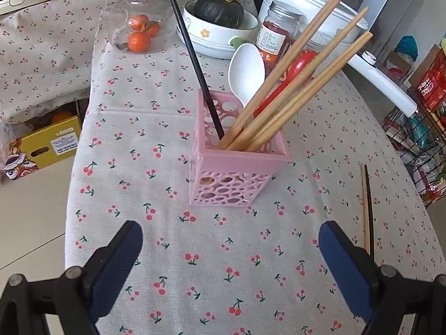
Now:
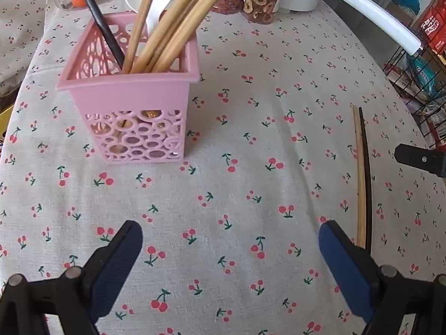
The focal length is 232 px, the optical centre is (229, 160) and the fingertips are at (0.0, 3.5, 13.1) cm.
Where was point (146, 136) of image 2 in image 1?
[235, 188]
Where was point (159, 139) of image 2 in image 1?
[241, 191]
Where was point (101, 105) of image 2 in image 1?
[220, 167]
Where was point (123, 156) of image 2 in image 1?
[207, 200]
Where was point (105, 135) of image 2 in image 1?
[206, 185]
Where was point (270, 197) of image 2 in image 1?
[307, 233]
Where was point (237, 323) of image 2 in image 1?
[288, 321]
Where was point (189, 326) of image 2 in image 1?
[256, 325]
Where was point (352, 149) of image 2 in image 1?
[359, 198]
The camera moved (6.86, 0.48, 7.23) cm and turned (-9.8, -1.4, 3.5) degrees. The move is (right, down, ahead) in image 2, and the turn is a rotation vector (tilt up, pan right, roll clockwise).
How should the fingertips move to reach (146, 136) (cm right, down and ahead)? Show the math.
Same point in image 1: (235, 188)
Lens distortion: small
With the camera's turn undone = (235, 188) rotated by (9.8, 1.4, -3.5) degrees = (241, 148)
Disparity in x = 241 - 146 = 95 px
Pixels from centre = 241 - 229 = 12 px
Depth = (focal length * move right - pixels from centre * move ahead) / disparity = (232 * 6.86 - 12 * 7.23) / 95 = (1591.52 - 86.76) / 95 = 1504.76 / 95 = 15.8 cm
Right of the camera ~ -5.9 cm
Down from the camera ~ -1.7 cm
From the fingertips = (right, down, depth) - fingertips = (-5.9, -1.7, 15.8) - (0.0, 3.5, 13.1) = (-5.9, -5.2, 2.7) cm
Between the fingers? no
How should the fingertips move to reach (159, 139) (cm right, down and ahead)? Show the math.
Same point in image 1: (241, 191)
Lens distortion: small
With the camera's turn undone = (241, 191) rotated by (9.8, 1.4, -3.5) degrees = (247, 150)
Disparity in x = 247 - 159 = 88 px
Pixels from centre = 247 - 229 = 18 px
Depth = (focal length * move right - pixels from centre * move ahead) / disparity = (232 * 6.86 - 18 * 7.23) / 88 = (1591.52 - 130.14) / 88 = 1461.38 / 88 = 16.6 cm
Right of the camera ~ -5.2 cm
Down from the camera ~ -1.5 cm
From the fingertips = (right, down, depth) - fingertips = (-5.2, -1.5, 16.6) - (0.0, 3.5, 13.1) = (-5.2, -5.0, 3.5) cm
Between the fingers? no
